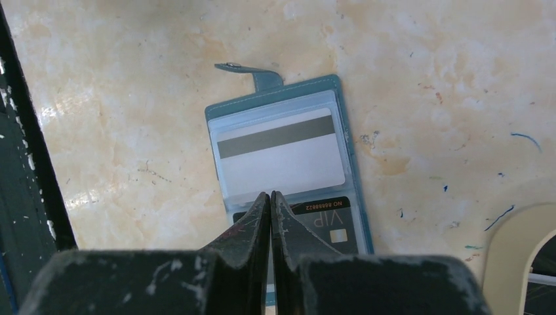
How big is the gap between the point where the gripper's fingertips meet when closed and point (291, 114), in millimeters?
74

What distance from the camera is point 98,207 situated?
24.6cm

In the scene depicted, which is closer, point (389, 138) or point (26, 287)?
point (389, 138)

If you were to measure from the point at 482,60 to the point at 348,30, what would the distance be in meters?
0.091

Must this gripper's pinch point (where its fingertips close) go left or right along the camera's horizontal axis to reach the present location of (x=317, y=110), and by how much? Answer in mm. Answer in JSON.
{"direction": "right", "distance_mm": 31}

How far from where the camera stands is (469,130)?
0.624 ft

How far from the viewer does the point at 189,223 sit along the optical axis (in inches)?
9.08

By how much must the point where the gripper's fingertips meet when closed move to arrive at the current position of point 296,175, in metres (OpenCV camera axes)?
(0.017, -0.009, 0.051)

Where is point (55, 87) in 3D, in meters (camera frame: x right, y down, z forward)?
(-0.199, -0.064, 0.250)

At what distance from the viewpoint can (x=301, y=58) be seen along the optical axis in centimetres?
20.9

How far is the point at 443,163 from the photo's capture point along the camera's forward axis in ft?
0.636

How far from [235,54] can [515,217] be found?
0.221 metres

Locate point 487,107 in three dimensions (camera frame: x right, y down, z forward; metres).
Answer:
(0.140, -0.035, 0.188)

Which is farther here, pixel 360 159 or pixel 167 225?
pixel 167 225

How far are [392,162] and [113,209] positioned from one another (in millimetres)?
231

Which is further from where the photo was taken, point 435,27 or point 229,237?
point 435,27

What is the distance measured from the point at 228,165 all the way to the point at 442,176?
0.151 m

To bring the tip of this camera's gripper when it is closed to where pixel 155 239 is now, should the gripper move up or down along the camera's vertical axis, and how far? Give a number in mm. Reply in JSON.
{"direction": "down", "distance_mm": 46}

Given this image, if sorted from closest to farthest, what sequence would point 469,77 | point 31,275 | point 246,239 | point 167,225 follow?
point 246,239 < point 469,77 < point 167,225 < point 31,275

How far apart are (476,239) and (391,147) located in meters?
0.085

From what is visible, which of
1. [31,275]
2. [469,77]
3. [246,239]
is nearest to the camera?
[246,239]

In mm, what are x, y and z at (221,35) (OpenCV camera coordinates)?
(-44, -97, 219)

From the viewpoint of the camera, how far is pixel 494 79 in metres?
0.186

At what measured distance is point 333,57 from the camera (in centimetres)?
20.5

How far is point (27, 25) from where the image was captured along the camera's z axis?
0.253 metres

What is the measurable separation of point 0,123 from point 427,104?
36.6 cm

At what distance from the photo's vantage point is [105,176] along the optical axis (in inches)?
9.59
